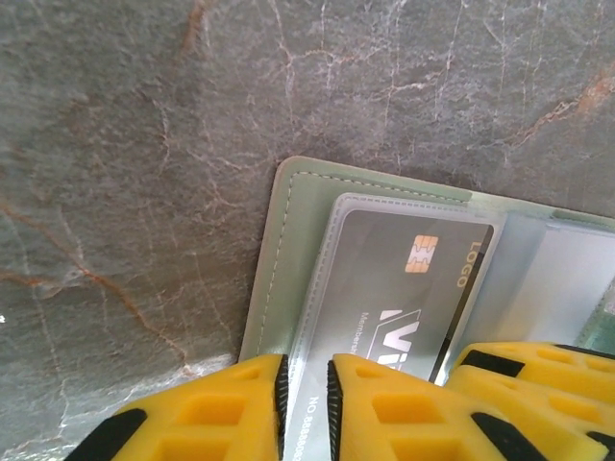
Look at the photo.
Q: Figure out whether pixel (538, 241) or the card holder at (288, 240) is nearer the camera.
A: card holder at (288, 240)
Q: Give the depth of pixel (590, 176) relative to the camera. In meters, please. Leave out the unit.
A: 0.135
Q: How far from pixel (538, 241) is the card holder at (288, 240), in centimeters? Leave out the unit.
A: 8.1
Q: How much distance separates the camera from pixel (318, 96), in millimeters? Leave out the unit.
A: 84
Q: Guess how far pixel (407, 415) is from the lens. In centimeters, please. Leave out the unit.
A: 7.1
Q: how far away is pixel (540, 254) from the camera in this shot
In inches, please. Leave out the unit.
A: 4.7
